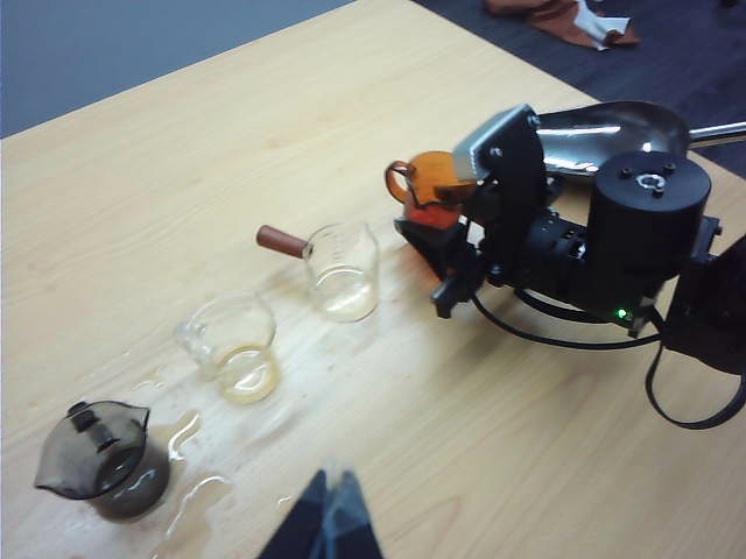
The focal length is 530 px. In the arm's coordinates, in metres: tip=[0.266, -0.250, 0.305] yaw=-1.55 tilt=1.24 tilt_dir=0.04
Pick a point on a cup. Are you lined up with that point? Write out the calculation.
Cup: at (229, 334)
Spot straight below the gripper: below the image
Offset right in the image ≈ -0.129 m
Offset up in the image ≈ 0.218 m
Image right, in the arm's axes = (cos(yaw), sin(yaw)) = (cos(-1.55), sin(-1.55)) = (0.021, -1.000)
Image up, in the arm's axes = (-sin(yaw), cos(yaw)) = (1.000, 0.021)
Move = offset right · image right + offset up · image up = -0.129 · (0.021, -1.000) + 0.218 · (1.000, 0.021) = (0.215, 0.134) m
Goal = tip + move = (0.266, -0.250) + (0.215, 0.134) = (0.481, -0.116) m
Distance to move = √(0.215² + 0.134²) = 0.253 m
Lined up (within 0.02 m)? 0.253 ≥ 0.02, so no
